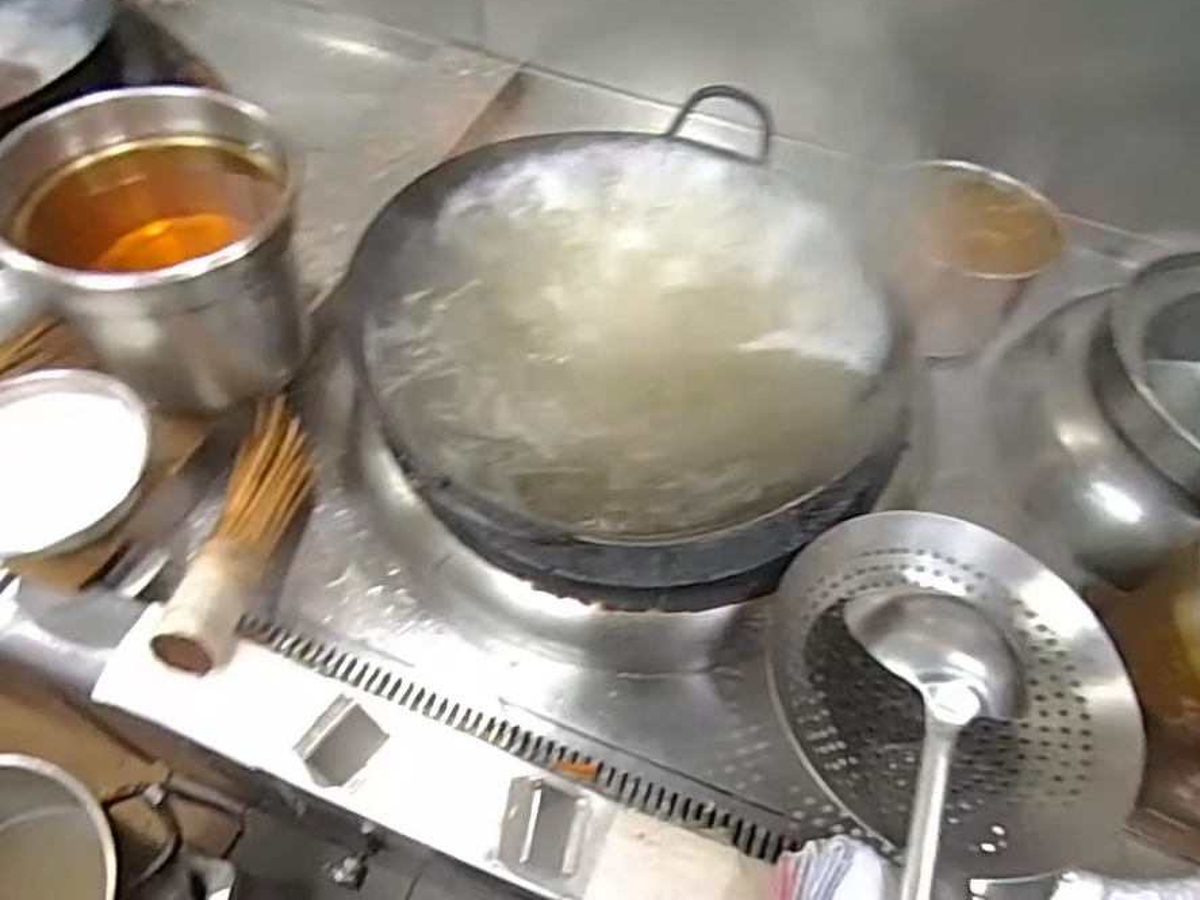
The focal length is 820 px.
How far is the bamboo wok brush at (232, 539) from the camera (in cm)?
68.3
